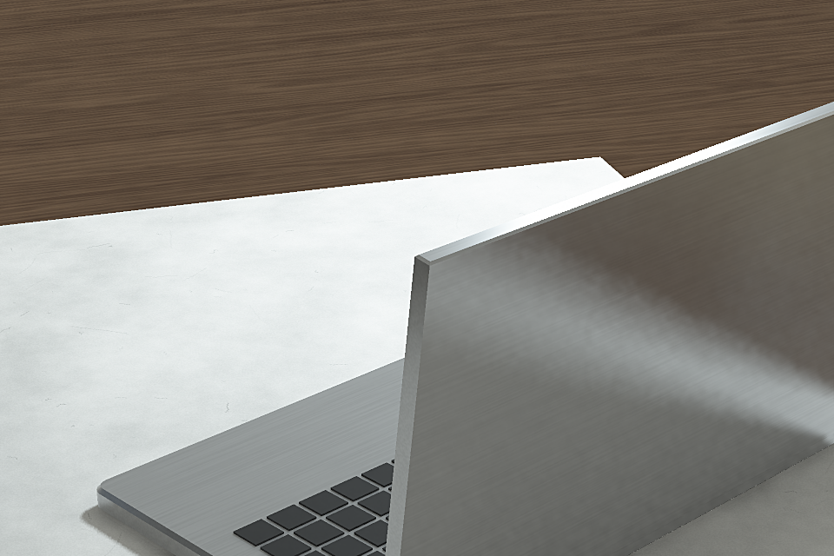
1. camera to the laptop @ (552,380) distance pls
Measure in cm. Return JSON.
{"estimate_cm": 79.7}
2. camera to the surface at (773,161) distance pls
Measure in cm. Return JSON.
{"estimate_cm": 84.2}
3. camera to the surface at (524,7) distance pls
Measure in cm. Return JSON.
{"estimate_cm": 484.8}
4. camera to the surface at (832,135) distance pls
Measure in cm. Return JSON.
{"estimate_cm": 86.6}
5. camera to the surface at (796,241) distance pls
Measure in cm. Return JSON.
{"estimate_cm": 88.3}
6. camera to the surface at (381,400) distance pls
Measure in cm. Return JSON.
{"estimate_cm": 101.9}
